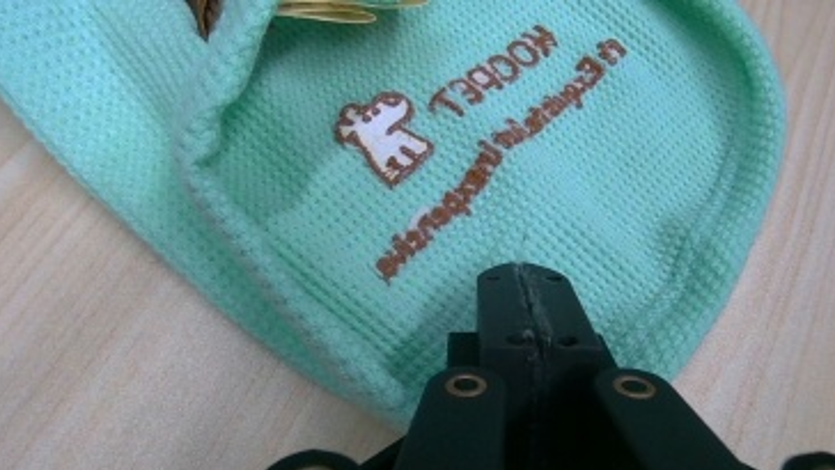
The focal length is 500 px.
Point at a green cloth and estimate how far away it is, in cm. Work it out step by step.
Location: (340, 163)
Endpoints: (115, 210), (762, 210)
Apparent span = 762 - 115 = 647 px
Physical span ≈ 15.5 cm
Distance from the camera = focal length * physical span / apparent span = 500 * 15.5 / 647 = 12.0 cm
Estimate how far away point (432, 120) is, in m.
0.127
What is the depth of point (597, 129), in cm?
13.5
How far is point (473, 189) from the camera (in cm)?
12.2
